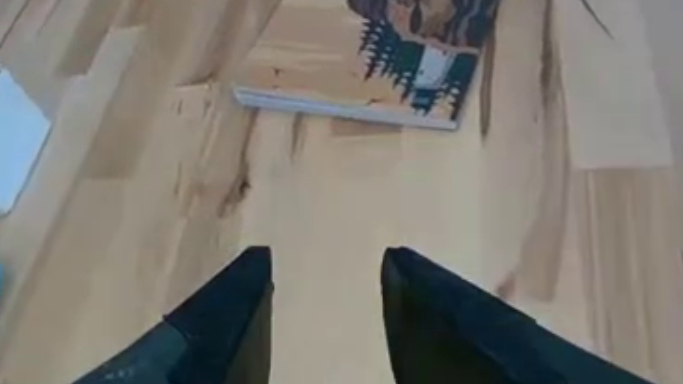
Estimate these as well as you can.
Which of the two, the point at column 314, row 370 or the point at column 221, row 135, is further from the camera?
the point at column 221, row 135
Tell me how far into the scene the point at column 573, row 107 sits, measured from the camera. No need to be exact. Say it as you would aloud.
fourteen inches
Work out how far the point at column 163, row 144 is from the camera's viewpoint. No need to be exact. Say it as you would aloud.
sixteen inches
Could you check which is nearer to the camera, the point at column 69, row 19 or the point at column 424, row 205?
the point at column 424, row 205
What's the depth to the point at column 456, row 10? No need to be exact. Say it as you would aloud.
sixteen inches
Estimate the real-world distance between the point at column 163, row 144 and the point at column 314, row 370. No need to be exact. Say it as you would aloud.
eight inches
